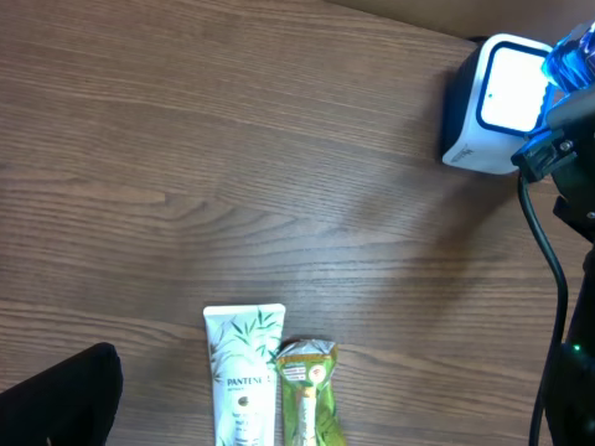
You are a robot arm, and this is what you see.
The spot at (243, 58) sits 44 centimeters from the camera.
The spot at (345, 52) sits 46 centimeters from the camera.
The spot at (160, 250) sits 40 centimeters from the camera.
